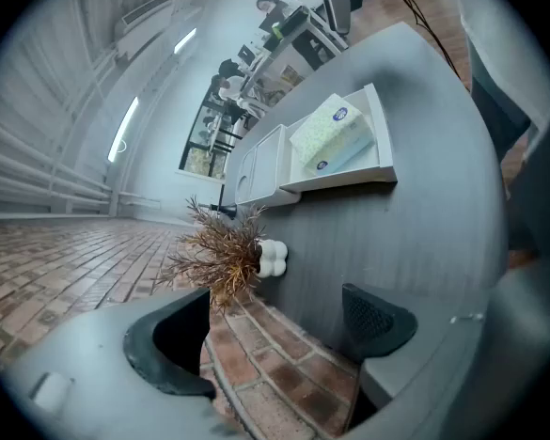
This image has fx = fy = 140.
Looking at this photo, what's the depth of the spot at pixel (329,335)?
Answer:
23cm.
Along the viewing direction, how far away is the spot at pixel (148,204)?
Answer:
255cm.
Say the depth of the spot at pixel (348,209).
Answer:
25cm.
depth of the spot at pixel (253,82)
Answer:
118cm.
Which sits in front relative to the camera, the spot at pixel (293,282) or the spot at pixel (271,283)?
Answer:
The spot at pixel (293,282).
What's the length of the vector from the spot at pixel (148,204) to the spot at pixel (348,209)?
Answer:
381cm.
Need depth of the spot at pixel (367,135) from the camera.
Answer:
19cm.
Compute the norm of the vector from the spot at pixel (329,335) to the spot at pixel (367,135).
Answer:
38cm.
